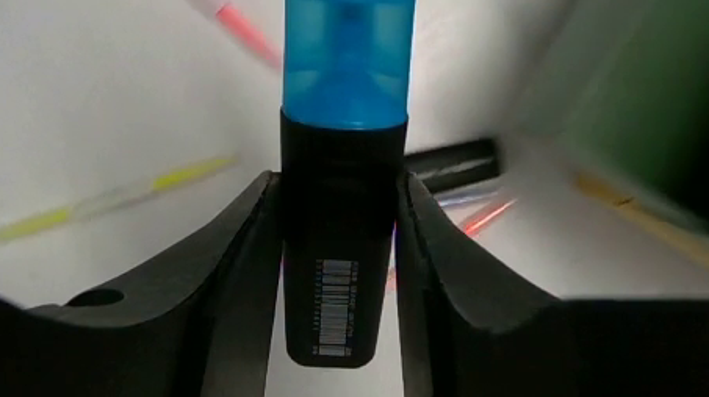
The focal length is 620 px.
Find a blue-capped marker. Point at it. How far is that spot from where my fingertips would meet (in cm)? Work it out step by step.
Where the fingertips would meet: pixel (340, 186), depth: about 14.9 cm
Blue-capped marker: pixel (351, 7), depth: about 12.5 cm
Forward = object depth - fingertip depth = 12.5 - 14.9 = -2.4 cm
Right of the fingertips: about 0.3 cm
Down from the fingertips: about -3.9 cm
Distance = sqrt(forward^2 + right^2 + down^2) = sqrt((-2.4)^2 + 0.3^2 + (-3.9)^2) = 4.6 cm
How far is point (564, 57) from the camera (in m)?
0.264
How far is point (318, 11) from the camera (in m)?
0.127
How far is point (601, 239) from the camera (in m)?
0.371
